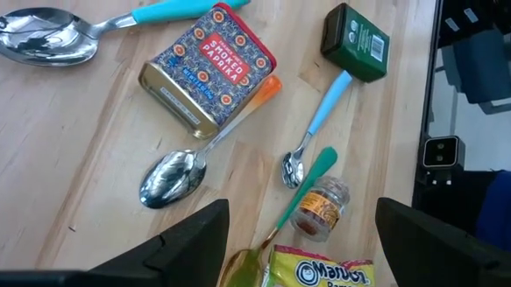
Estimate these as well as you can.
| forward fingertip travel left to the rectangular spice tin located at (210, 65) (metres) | 0.116 |
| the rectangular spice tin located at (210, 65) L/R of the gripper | left |
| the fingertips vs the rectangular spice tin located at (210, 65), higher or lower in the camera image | lower |
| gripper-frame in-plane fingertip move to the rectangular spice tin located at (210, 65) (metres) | left 0.059, then up 0.050 |
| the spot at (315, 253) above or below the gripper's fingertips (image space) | below |
